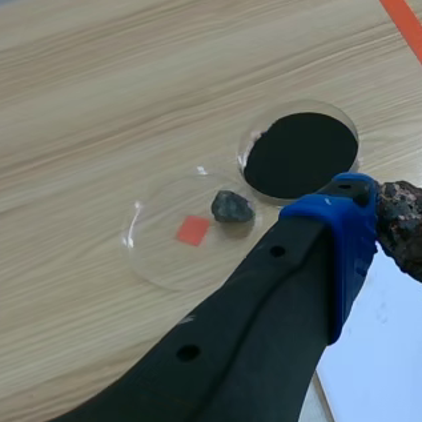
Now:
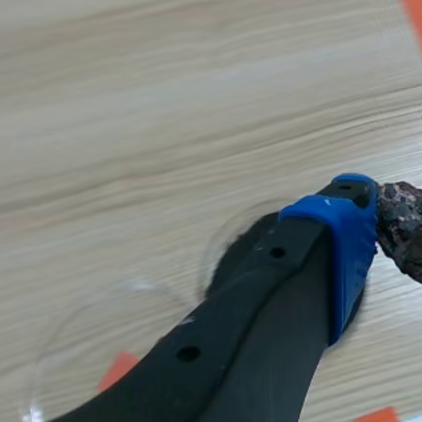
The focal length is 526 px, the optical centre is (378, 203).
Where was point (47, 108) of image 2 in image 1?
[106, 76]
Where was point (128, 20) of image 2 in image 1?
[157, 12]
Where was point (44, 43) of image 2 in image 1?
[96, 35]
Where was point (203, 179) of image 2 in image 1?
[231, 103]
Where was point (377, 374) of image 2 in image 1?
hidden
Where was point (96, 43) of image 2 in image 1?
[136, 30]
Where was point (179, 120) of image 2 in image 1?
[207, 70]
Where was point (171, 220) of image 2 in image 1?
[212, 131]
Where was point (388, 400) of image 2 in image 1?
hidden
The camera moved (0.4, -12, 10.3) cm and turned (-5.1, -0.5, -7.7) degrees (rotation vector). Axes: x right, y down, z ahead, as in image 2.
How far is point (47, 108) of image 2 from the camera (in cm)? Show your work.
In image 1: (106, 76)
Lens distortion: too large to triangulate
Depth by eye ≈ 34.5 cm
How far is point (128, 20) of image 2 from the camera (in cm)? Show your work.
In image 1: (157, 12)
Lens distortion: small
Corrected for the turn = (157, 12) rotated by (5.1, 0.5, 7.7) degrees = (185, -71)
Disparity in y = -71 − 20 = -91 px
Pixels from centre = -71 − 203 = -274 px
Depth = (focal length × move down − pixels from centre × move ahead) ÷ disparity = (526 × (-12) − (-274) × 10.3) ÷ (-91) = (-6312 − (-2822.2)) ÷ (-91) = -3489.8 ÷ (-91) = 38.3 cm
